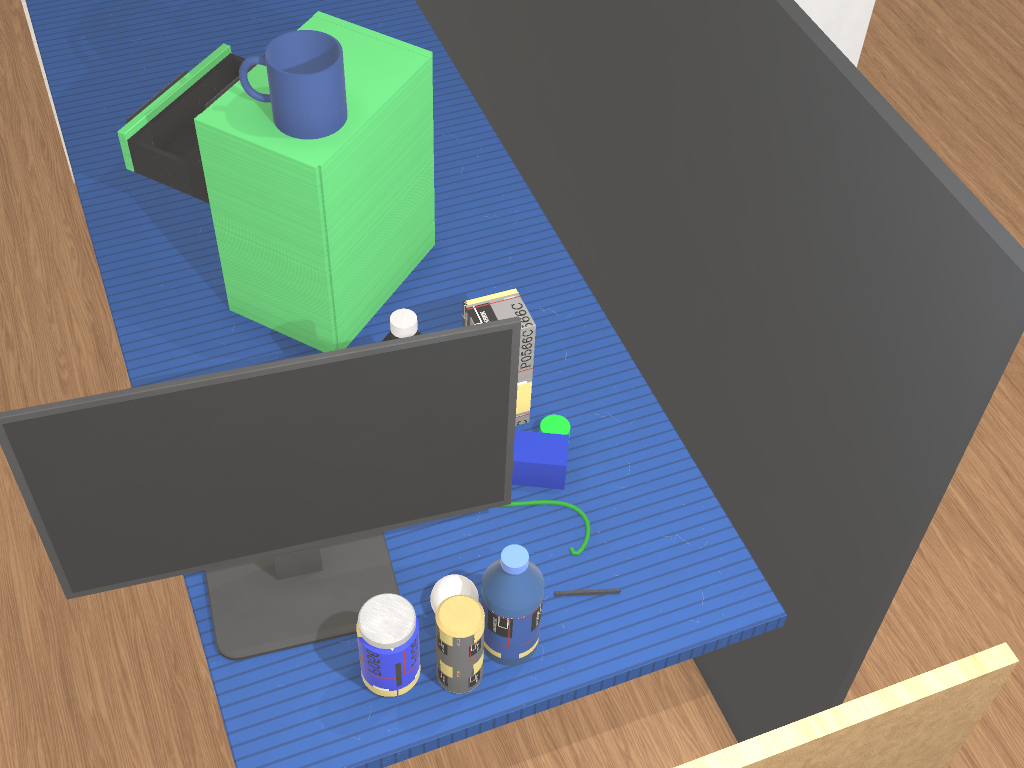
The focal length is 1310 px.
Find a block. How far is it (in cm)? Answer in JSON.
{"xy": [540, 459], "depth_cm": 164.6}
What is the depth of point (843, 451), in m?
1.613
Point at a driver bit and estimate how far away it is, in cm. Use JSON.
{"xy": [587, 592], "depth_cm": 157.2}
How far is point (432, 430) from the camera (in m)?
1.415
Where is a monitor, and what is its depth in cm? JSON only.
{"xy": [272, 477], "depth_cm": 139.8}
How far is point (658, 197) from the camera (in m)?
1.935
